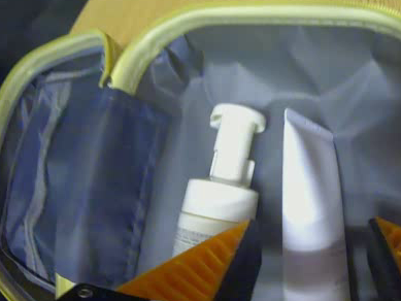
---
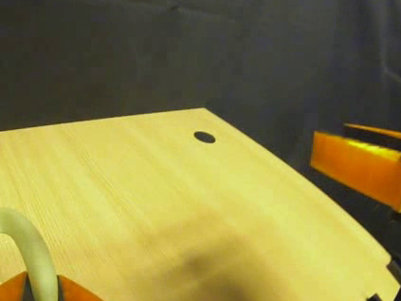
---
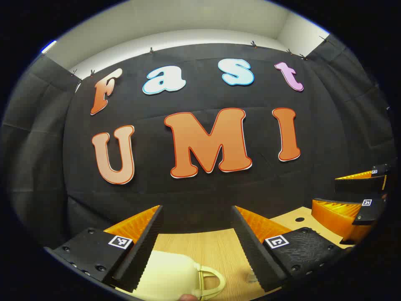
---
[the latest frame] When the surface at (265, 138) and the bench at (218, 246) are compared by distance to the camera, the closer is the bench at (218, 246).
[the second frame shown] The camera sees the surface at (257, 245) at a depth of 471 mm.
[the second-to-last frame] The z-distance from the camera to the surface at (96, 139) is 578 mm.
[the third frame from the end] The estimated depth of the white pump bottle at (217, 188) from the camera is 183 mm.
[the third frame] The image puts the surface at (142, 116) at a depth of 620 mm.
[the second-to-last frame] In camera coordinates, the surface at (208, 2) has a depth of 634 mm.
